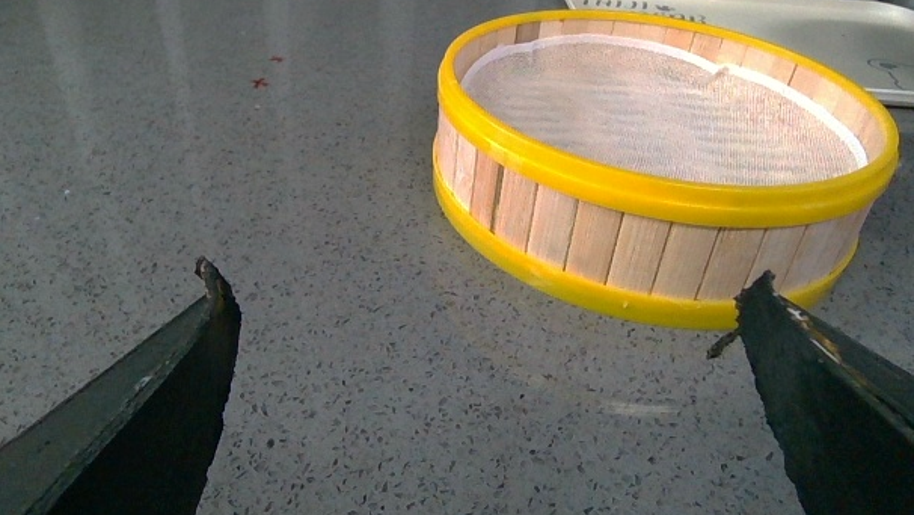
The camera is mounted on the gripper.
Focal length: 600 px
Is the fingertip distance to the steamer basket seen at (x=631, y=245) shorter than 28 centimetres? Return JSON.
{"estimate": true}
